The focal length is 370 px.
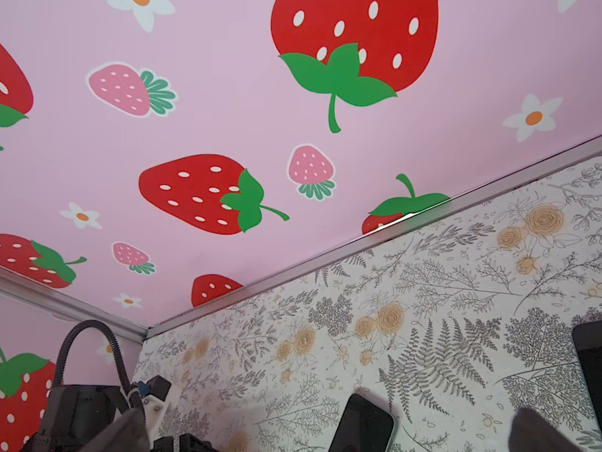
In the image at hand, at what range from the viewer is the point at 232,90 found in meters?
0.443

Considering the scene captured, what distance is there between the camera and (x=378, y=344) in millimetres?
481

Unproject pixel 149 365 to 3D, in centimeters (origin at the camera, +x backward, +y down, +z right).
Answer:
(-83.1, 28.1, -32.4)

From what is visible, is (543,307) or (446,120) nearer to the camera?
(543,307)

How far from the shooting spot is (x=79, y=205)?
0.625m

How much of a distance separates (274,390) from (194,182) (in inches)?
12.35

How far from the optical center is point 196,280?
0.765 metres

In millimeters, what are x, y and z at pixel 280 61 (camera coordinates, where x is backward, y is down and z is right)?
(-410, -169, -21)

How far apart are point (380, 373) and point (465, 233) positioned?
20.0 centimetres

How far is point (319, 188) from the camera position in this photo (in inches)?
21.54

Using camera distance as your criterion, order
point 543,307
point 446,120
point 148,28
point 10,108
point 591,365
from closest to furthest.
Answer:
point 591,365 < point 543,307 < point 148,28 < point 446,120 < point 10,108

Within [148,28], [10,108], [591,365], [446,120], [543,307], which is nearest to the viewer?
[591,365]

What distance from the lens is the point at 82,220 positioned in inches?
25.75

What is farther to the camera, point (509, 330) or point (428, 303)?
point (428, 303)

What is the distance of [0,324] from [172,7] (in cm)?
70.2

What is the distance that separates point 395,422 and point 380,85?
359 mm

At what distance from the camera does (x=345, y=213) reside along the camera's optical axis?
57.9cm

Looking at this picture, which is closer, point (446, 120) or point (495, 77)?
point (495, 77)

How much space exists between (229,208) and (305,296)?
0.182 meters

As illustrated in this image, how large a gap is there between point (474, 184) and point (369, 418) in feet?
1.058

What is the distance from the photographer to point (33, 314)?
80.9cm

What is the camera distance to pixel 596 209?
0.379m

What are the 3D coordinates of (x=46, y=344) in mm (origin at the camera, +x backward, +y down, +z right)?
(-809, 228, -522)
